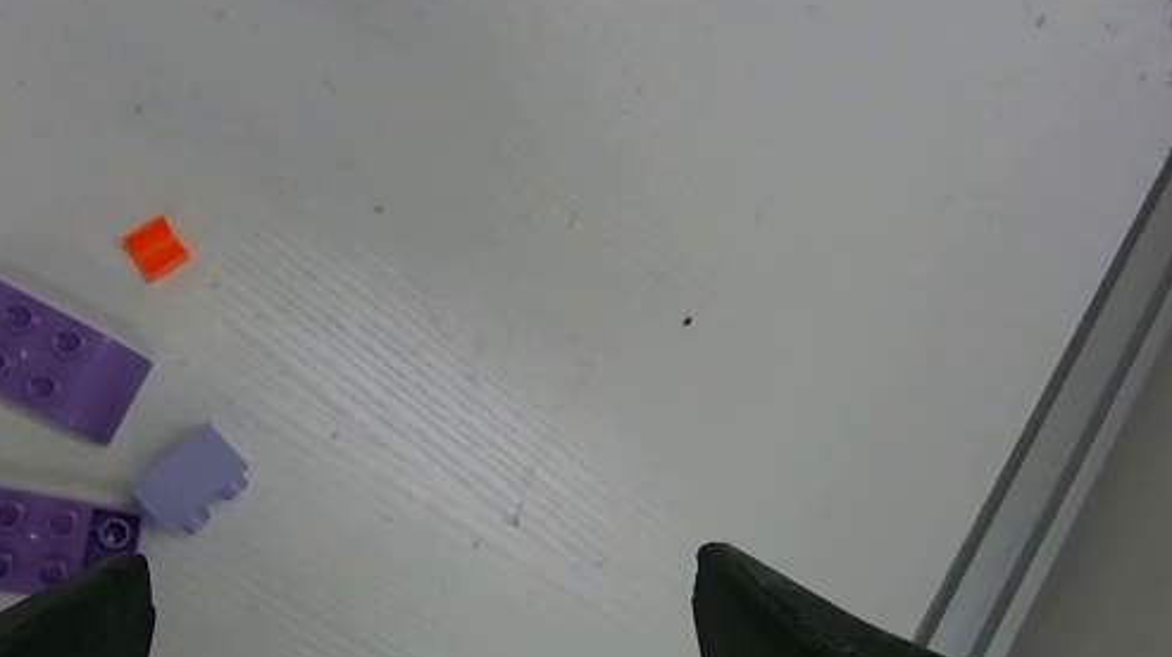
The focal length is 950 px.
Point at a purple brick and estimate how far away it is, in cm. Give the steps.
Location: (39, 355)
Opposite edges: (15, 405), (63, 309)
Apparent span = √((63 - 15)² + (405 - 309)²) = 107 px
Physical span ≈ 3.3 cm
Distance from the camera = focal length · physical span / apparent span = 950 · 3.3 / 107 = 29.3 cm
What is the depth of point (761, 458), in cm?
38.0
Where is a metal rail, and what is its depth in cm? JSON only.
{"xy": [1094, 396], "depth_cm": 44.7}
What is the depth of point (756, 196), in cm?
38.1
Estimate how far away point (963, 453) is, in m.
0.407
